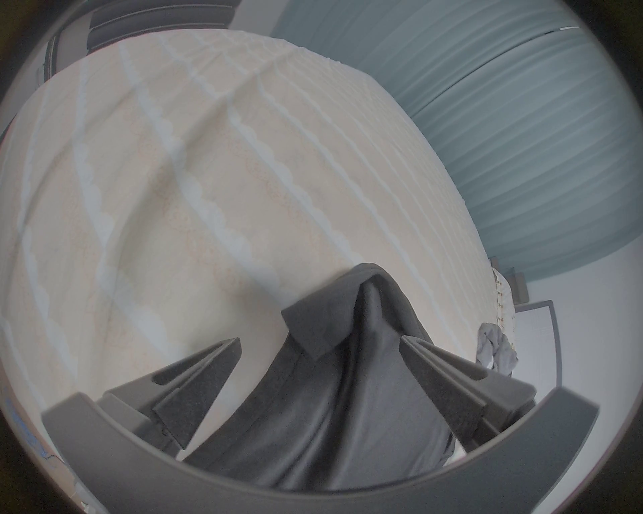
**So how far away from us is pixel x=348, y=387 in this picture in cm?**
12 cm

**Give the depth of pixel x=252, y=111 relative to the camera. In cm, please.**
15 cm

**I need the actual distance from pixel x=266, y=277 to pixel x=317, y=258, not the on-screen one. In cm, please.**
5 cm

